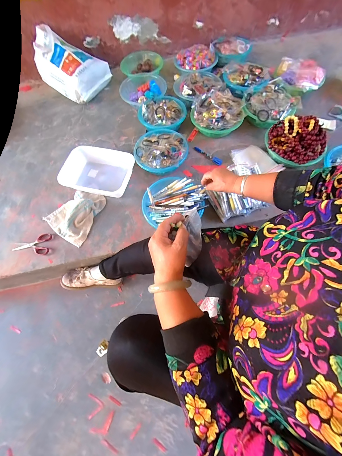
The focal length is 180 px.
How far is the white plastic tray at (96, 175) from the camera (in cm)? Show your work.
Opposite edges: (64, 163), (130, 177)
Real size across the view ≈ 29.4 cm
Size in the image = √((130 - 64)² + (177 - 163)²) = 67 px
Depth = focal length × real size / size in the image = 180 × 29.4 / 67 = 79.0 cm
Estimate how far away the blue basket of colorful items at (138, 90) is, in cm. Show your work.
Opposite edges: (121, 98), (163, 79)
Real size across the view ≈ 25.3 cm
Size in the image = √((163 - 121)² + (98 - 79)²) = 46 px
Depth = focal length × real size / size in the image = 180 × 25.3 / 46 = 99.0 cm
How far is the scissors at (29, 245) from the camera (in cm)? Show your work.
Opposite edges: (13, 248), (48, 253)
Real size across the view ≈ 14.0 cm
Size in the image = √((48 - 13)² + (253 - 248)²) = 35 px
Depth = focal length × real size / size in the image = 180 × 14.0 / 35 = 72.0 cm
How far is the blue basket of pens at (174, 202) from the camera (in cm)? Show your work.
Opposite edges: (141, 205), (207, 205)
Real size across the view ≈ 25.5 cm
Size in the image = 207 - 141 = 66 px
Depth = focal length × real size / size in the image = 180 × 25.5 / 66 = 69.5 cm
